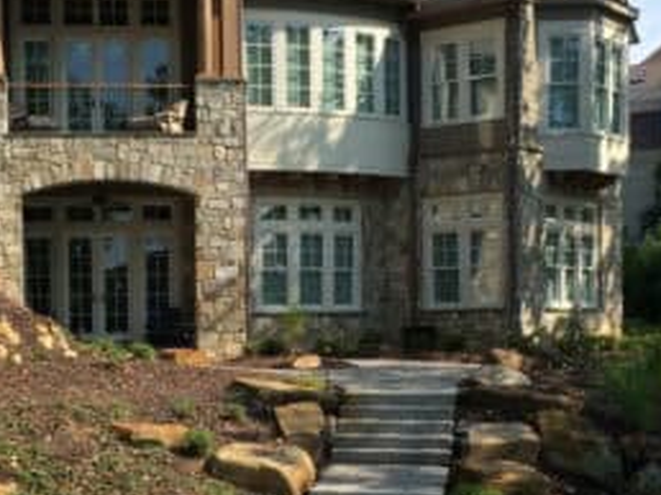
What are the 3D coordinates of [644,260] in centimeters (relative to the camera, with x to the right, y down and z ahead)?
(773, 37, 3096)

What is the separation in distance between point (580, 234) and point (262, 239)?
620 cm

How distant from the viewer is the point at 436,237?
22488mm

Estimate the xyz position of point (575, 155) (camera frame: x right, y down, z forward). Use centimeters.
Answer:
(432, -160, 2229)

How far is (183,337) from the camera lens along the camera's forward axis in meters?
19.6

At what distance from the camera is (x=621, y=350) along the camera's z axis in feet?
56.1

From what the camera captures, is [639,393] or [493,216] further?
[493,216]

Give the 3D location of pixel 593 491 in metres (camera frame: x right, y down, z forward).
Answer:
(2.41, 2.25, 11.21)

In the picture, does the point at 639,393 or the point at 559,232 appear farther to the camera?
the point at 559,232

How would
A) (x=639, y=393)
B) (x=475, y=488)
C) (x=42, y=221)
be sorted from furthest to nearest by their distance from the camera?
(x=42, y=221), (x=639, y=393), (x=475, y=488)

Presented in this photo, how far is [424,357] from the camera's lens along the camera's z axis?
66.8 feet

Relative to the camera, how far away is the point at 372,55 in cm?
2222

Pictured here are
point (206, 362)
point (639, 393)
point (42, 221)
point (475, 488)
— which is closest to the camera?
point (475, 488)

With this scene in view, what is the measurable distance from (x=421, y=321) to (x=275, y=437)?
36.2ft

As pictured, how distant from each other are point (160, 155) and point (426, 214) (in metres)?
5.83

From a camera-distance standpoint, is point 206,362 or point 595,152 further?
point 595,152

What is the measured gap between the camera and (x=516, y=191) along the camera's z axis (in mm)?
21742

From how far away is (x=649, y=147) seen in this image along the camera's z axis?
43.3m

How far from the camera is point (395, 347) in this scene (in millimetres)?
21961

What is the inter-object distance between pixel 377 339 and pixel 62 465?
40.0 feet

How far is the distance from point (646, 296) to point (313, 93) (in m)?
12.7

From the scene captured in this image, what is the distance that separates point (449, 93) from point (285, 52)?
326cm

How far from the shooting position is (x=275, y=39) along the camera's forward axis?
69.9 ft
